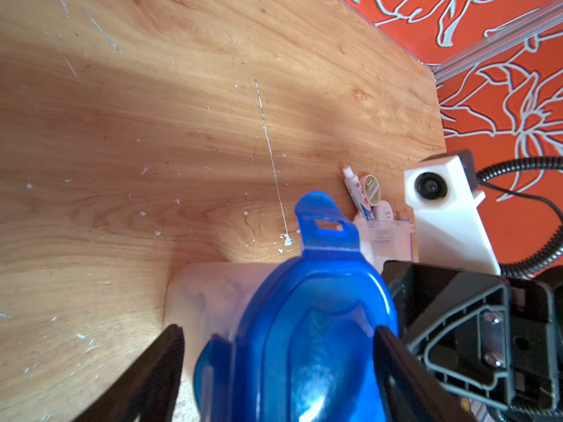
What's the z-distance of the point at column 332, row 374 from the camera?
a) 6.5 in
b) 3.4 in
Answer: b
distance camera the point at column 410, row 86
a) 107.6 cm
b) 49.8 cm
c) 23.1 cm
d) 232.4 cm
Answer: b
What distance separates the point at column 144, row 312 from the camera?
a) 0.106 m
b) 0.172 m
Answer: b
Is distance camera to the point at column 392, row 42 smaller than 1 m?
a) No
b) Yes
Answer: b
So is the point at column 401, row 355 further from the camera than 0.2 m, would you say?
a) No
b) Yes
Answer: a
